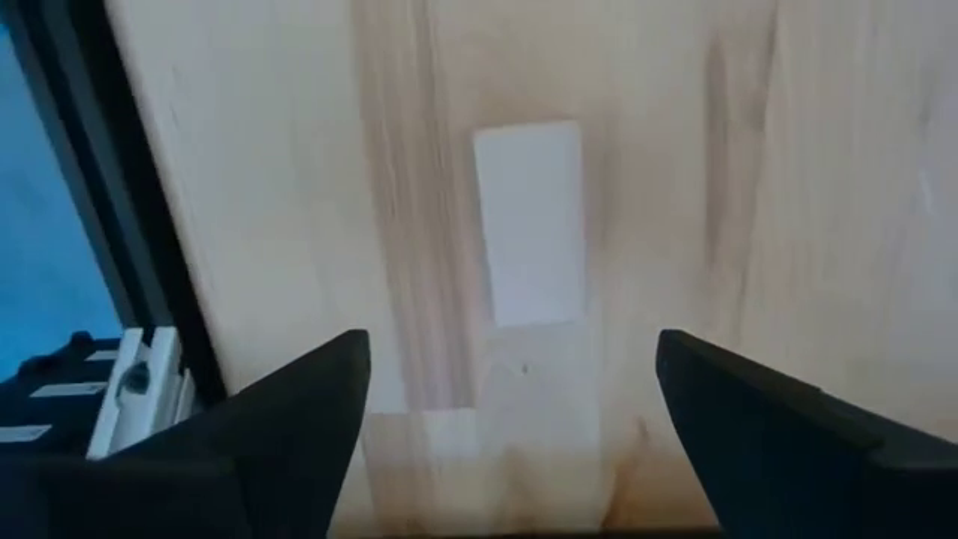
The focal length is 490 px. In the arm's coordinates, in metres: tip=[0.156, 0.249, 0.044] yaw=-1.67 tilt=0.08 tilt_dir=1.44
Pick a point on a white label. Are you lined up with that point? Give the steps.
White label: at (527, 222)
Going straight down, the gripper lands at: (521, 269)
Offset right in the image ≈ 0.000 m
Offset up in the image ≈ 0.016 m
Image right, in the arm's axes = (cos(yaw), sin(yaw)) = (cos(-1.67), sin(-1.67)) = (-0.099, -0.995)
Image up, in the arm's axes = (-sin(yaw), cos(yaw)) = (0.995, -0.099)
Move = offset right · image right + offset up · image up = 0.000 · (-0.099, -0.995) + 0.016 · (0.995, -0.099) = (0.016, -0.002) m
Goal = tip + move = (0.156, 0.249) + (0.016, -0.002) = (0.172, 0.247) m
Length of the move = √(0.016² + (-0.002)²) = 0.016 m
Lined up (within 0.02 m)? 0.016 < 0.02, so yes
